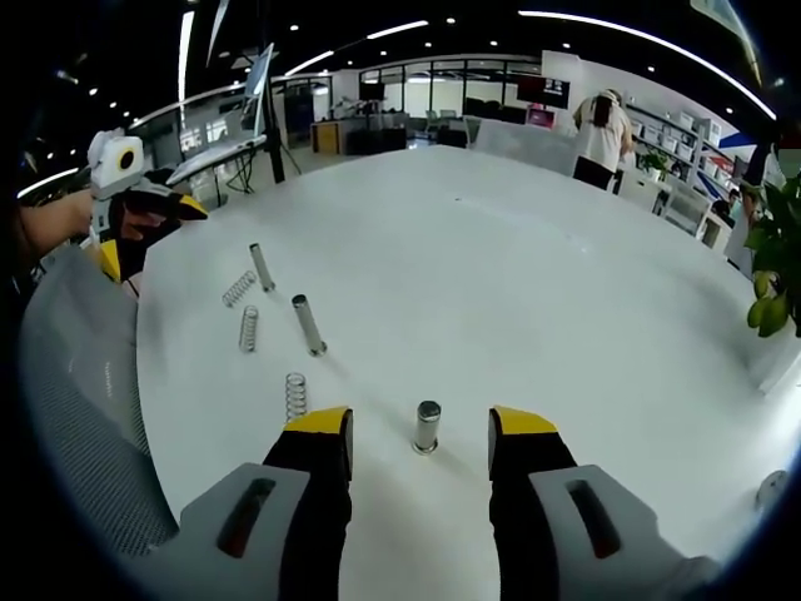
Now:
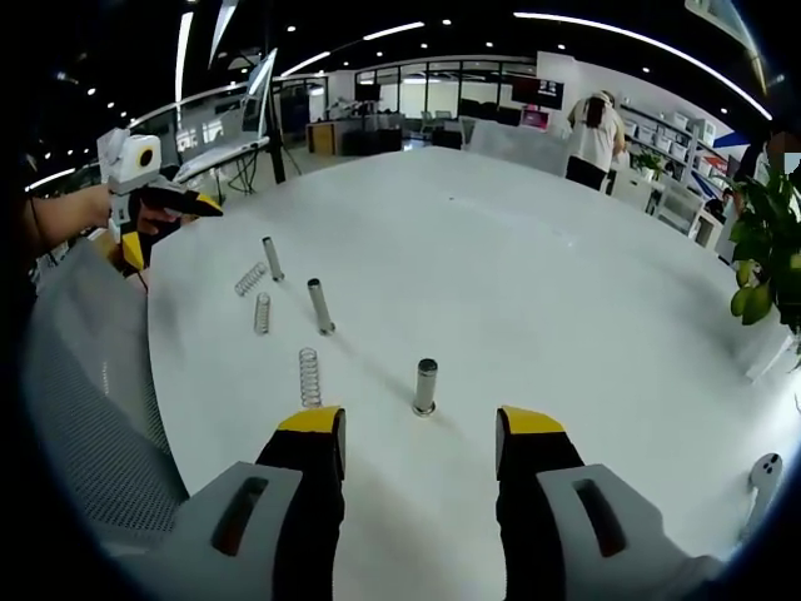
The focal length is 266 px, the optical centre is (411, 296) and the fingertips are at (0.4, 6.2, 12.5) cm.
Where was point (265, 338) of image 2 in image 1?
[252, 357]
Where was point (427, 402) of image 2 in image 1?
[428, 441]
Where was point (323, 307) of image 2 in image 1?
[312, 326]
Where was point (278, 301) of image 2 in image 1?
[267, 314]
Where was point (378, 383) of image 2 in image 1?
[373, 414]
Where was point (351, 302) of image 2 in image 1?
[344, 316]
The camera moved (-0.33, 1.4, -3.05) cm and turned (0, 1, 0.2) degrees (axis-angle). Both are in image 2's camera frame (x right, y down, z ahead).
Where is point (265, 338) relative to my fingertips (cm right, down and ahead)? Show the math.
In image 1: (252, 357)
Lens distortion: too large to triangulate
Estimated depth ~ 23.3 cm
Right of the camera ~ -14.4 cm
Down from the camera ~ 4.2 cm
Offset = (right, down, depth) - fingertips = (-14.4, 4.2, 23.3) - (0.4, 6.2, 12.5) = (-14.8, -2.0, 10.8) cm
Would closing now pinch that exact spot? no
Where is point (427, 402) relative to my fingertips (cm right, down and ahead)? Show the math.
In image 1: (428, 441)
Lens distortion: too large to triangulate
Estimated depth ~ 17.4 cm
Right of the camera ~ 1.1 cm
Down from the camera ~ 7.4 cm
Offset = (right, down, depth) - fingertips = (1.1, 7.4, 17.4) - (0.4, 6.2, 12.5) = (0.7, 1.2, 4.9) cm
Would closing now pinch that exact spot? no
